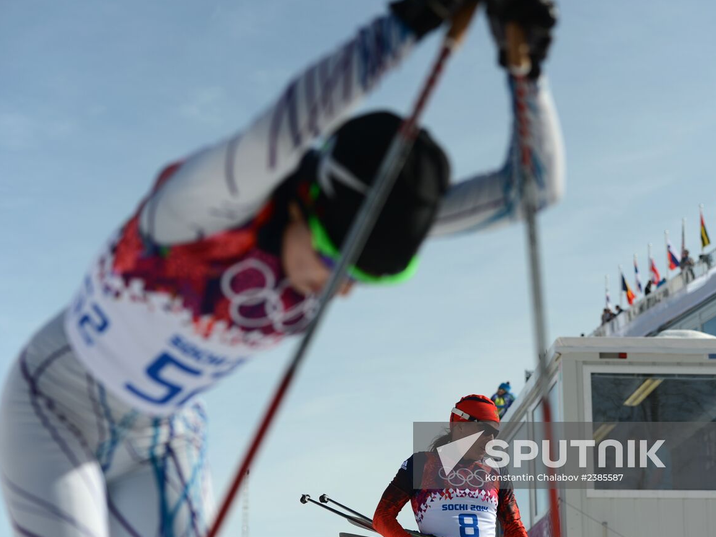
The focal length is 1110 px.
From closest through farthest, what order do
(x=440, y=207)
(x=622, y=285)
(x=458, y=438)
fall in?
(x=440, y=207) → (x=458, y=438) → (x=622, y=285)

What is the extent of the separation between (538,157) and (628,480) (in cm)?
757

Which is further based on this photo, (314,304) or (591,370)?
(591,370)

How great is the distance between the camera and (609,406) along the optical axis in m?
9.57

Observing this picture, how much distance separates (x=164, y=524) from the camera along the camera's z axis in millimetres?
3074

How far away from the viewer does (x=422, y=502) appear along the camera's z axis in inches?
264

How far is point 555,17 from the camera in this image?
232 cm

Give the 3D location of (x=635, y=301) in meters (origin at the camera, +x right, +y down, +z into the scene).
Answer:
(12.28, 1.48, 48.91)

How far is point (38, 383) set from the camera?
9.84 ft

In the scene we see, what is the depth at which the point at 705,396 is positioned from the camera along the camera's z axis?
9.72 meters

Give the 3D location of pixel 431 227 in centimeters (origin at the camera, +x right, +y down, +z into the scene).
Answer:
(18, -10, 267)

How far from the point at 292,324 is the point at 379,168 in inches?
19.2

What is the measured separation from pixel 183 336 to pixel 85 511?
539mm

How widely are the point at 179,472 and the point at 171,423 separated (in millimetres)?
144

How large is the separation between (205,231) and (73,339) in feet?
2.04

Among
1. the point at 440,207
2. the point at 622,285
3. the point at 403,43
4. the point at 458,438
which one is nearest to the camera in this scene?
the point at 403,43

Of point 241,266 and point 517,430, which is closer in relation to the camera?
point 241,266

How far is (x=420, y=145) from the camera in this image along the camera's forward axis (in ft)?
8.47

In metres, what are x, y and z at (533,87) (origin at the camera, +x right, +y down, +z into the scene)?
(0.40, -0.41, 2.50)

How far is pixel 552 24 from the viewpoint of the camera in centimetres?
233

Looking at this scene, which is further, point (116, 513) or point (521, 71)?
point (116, 513)

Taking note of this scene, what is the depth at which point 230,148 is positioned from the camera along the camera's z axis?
2.39 m

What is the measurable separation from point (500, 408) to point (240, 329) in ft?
31.6
